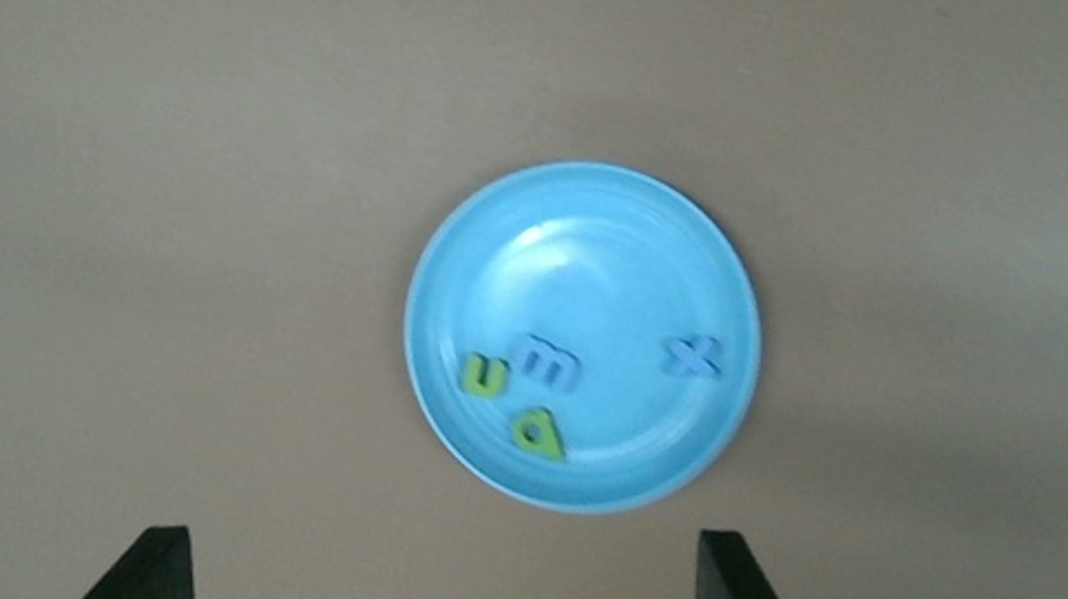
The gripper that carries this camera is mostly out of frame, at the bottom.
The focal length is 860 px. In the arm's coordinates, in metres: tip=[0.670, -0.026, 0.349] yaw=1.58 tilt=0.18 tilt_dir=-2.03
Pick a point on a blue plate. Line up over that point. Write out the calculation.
Blue plate: pixel (582, 334)
Going straight down, the gripper lands at: (577, 354)
Gap right in the picture ≈ 0.003 m
Gap up in the picture ≈ 0.012 m
Picture right, in the arm's axes = (cos(yaw), sin(yaw)) = (cos(1.58), sin(1.58)) = (-0.009, 1.000)
Picture up, in the arm's axes = (-sin(yaw), cos(yaw)) = (-1.000, -0.009)
Move = gap right * picture right + gap up * picture up = 0.003 * (-0.009, 1.000) + 0.012 * (-1.000, -0.009) = (-0.012, 0.003) m
Goal = tip + move = (0.670, -0.026) + (-0.012, 0.003) = (0.658, -0.023) m
Length of the move = sqrt((-0.012)^2 + 0.003^2) = 0.012 m
Lined up before the move (within 0.02 m)? 0.012 < 0.02, so yes
